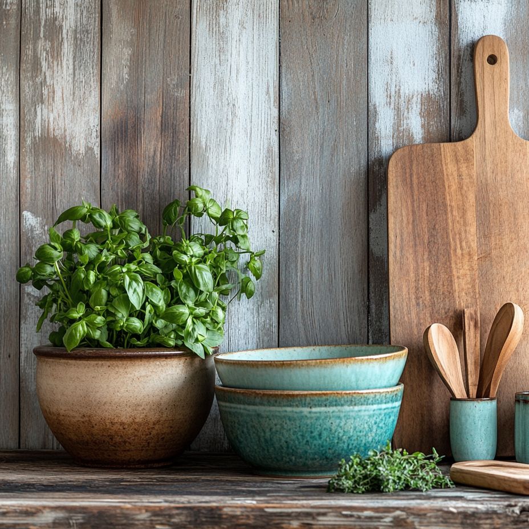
Q1. Report the depth value at the turquoise ceramic bowl @ <313, 367>. No need to be exact. Say it as you would aloud.
A1. One hundred ten centimetres

Q2. Which is at less depth: the spot at pixel <471, 297> or the stacked ceramic bowl @ <309, 405>?
A2. The stacked ceramic bowl @ <309, 405>

Q3. Compute the depth of the brown ceramic planter in camera coordinates. No need to be exact. Say it as you would aloud.
A3. One hundred fourteen centimetres

